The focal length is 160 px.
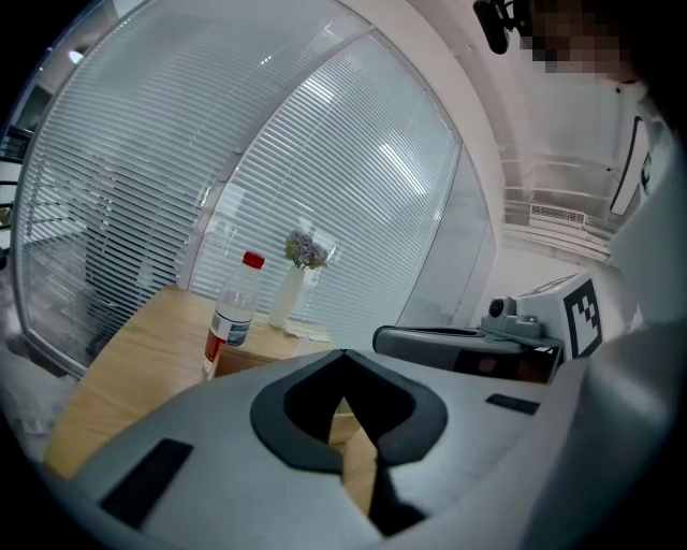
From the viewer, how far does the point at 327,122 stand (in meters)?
0.48

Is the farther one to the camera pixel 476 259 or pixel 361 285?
pixel 476 259

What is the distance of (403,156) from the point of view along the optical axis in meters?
0.69

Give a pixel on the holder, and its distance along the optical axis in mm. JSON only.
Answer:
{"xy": [246, 361], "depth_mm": 215}

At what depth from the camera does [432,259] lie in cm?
99.7

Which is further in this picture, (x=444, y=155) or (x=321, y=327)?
(x=444, y=155)

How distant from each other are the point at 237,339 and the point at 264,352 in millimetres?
154

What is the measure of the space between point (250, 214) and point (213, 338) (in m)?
0.40

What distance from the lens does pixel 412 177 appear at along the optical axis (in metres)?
0.75

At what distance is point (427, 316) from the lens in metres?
1.19

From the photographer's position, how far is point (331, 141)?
1.682 ft

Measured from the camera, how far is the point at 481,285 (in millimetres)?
1965

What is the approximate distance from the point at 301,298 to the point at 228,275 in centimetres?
27.9

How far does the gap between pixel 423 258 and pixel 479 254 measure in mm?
1260

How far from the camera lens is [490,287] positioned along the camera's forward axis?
2.10 m

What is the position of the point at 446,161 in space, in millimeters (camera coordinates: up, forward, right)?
(762, 868, 700)

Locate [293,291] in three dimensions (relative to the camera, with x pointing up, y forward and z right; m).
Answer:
(-0.058, 0.492, -0.156)

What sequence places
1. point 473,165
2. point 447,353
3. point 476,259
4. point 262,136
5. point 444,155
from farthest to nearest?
point 476,259 → point 473,165 → point 444,155 → point 262,136 → point 447,353
